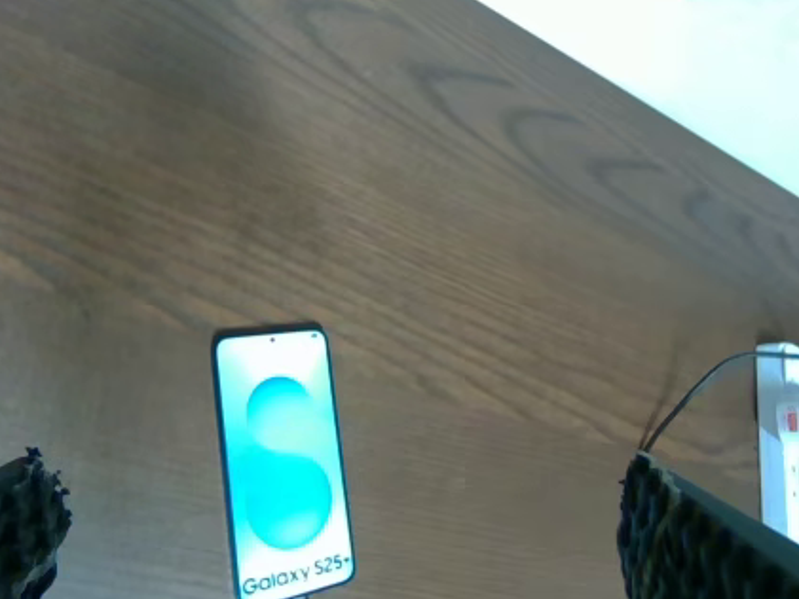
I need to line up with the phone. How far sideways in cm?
left by 4.3 cm

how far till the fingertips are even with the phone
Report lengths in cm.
22.9 cm

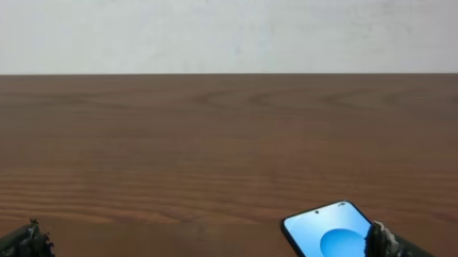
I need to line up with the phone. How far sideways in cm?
right by 9.9 cm

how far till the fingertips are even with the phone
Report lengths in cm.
15.6 cm

